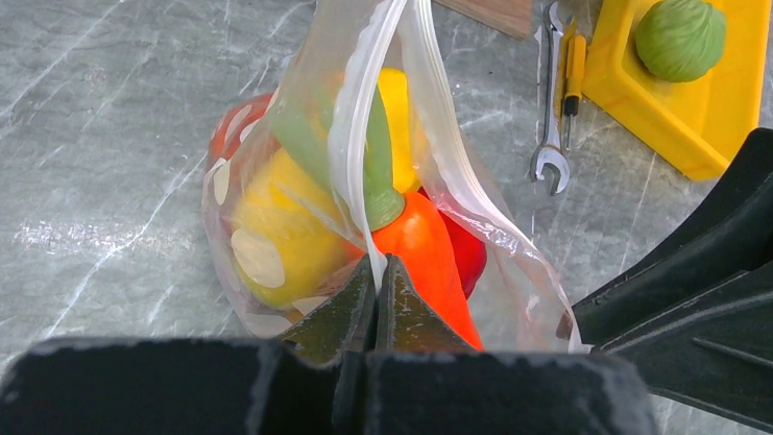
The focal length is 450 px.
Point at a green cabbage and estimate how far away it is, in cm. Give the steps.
Location: (682, 25)
Endpoints: (646, 14), (716, 63)
Apparent size = √((716 - 646)² + (63 - 14)²) = 85 px
Actual size ≈ 9.8 cm
Depth = focal length · actual size / apparent size = 450 · 9.8 / 85 = 51.9 cm
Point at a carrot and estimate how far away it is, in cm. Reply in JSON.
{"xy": [412, 238], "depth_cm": 16.2}
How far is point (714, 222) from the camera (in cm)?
17.7
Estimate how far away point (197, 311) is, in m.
0.304
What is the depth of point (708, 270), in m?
0.177
